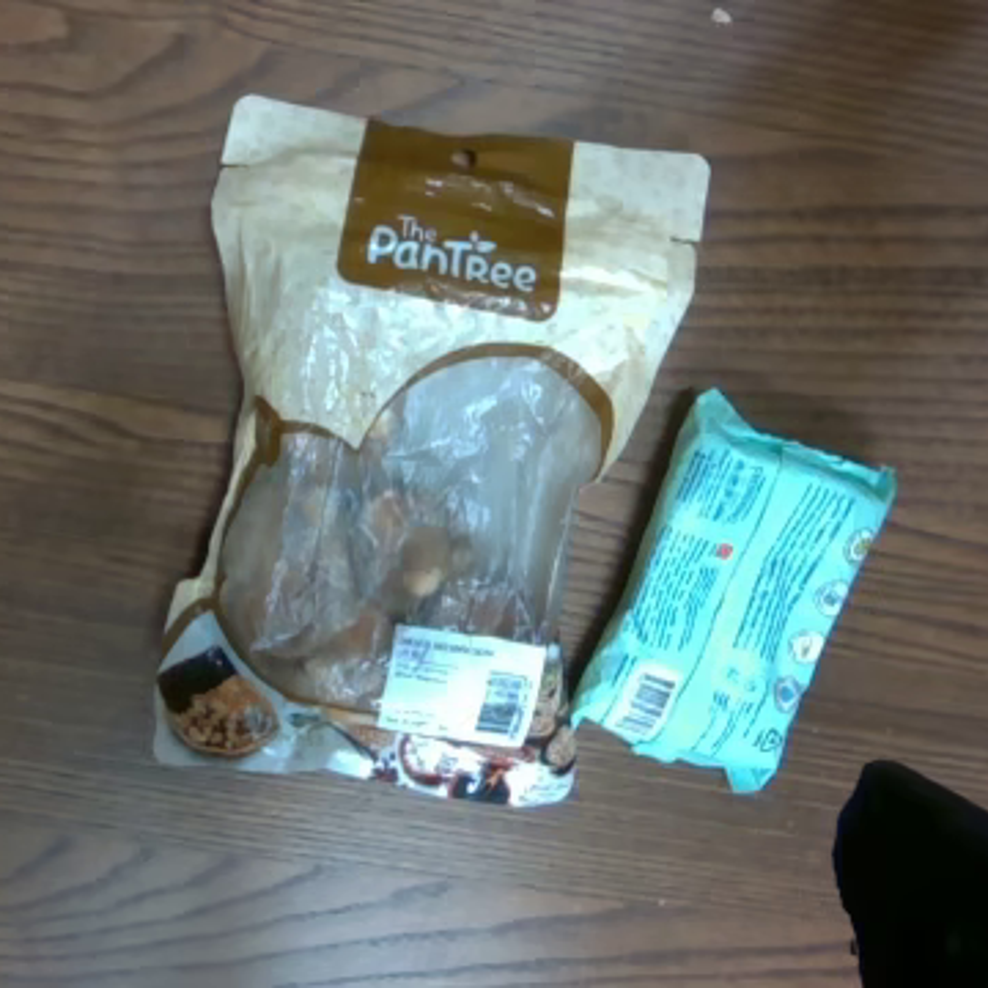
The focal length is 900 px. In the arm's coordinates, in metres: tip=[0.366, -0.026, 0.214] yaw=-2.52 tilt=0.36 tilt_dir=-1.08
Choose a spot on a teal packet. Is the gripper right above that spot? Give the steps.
Teal packet: pixel (772, 509)
Where the gripper would land: (336, 542)
Error right in the picture ≈ 0.143 m
Error up in the picture ≈ 0.009 m
Picture right, in the arm's axes = (cos(yaw), sin(yaw)) = (cos(-2.52), sin(-2.52)) = (-0.813, -0.582)
Picture up, in the arm's axes = (-sin(yaw), cos(yaw)) = (0.582, -0.813)
Move = error right × picture right + error up × picture up = 0.143 × (-0.813, -0.582) + 0.009 × (0.582, -0.813) = (-0.111, -0.091) m
Target = tip + move = (0.366, -0.026) + (-0.111, -0.091) = (0.255, -0.117) m
Length of the move = √((-0.111)² + (-0.091)²) = 0.144 m
Lined up (within 0.02 m)? 0.144 ≥ 0.02, so no
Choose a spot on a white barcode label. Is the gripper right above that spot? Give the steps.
White barcode label: pixel (465, 676)
Where the gripper would land: (336, 542)
Error right in the picture ≈ 0.042 m
Error up in the picture ≈ -0.045 m
Picture right, in the arm's axes = (cos(yaw), sin(yaw)) = (cos(-2.52), sin(-2.52)) = (-0.813, -0.582)
Picture up, in the arm's axes = (-sin(yaw), cos(yaw)) = (0.582, -0.813)
Move = error right × picture right + error up × picture up = 0.042 × (-0.813, -0.582) + (-0.045) × (0.582, -0.813) = (-0.060, 0.012) m
Target = tip + move = (0.366, -0.026) + (-0.060, 0.012) = (0.306, -0.014) m
Length of the move = √((-0.060)² + 0.012²) = 0.061 m
Lined up (within 0.02 m)? 0.061 ≥ 0.02, so no
